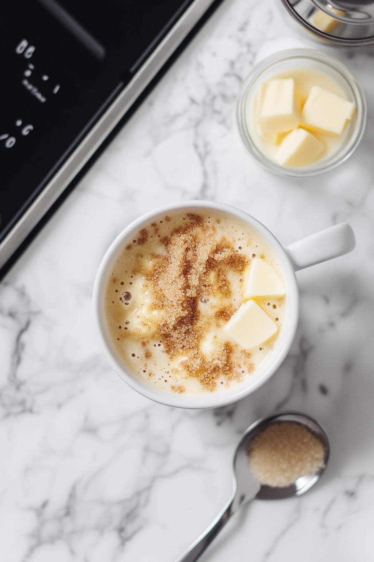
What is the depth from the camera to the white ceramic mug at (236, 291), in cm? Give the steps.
Edges: (107, 250), (352, 250)
Physical size across the line of sight ≈ 10.9 cm
Apparent size = 352 − 107 = 245 px
Focal length ≈ 840 px
Distance from the camera = focal length × physical size ÷ apparent size = 840 × 10.9 ÷ 245 = 37.4 cm
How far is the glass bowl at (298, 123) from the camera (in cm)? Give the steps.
Edges: (236, 112), (365, 112)
Physical size across the line of sight ≈ 6.3 cm
Apparent size = 365 − 236 = 129 px
Distance from the camera = focal length × physical size ÷ apparent size = 840 × 6.3 ÷ 129 = 41.0 cm
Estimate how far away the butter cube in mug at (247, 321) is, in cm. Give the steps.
Edges: (239, 307), (269, 337)
Physical size across the line of sight ≈ 1.9 cm
Apparent size = √((269 − 239)² + (337 − 307)²) = 42 px
Distance from the camera = focal length × physical size ÷ apparent size = 840 × 1.9 ÷ 42 = 38.0 cm
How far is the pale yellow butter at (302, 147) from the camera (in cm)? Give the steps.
Edges: (306, 131), (281, 165)
Physical size across the line of sight ≈ 2.0 cm
Apparent size = √((306 − 281)² + (165 − 131)²) = 42 px
Distance from the camera = focal length × physical size ÷ apparent size = 840 × 2.0 ÷ 42 = 40.0 cm
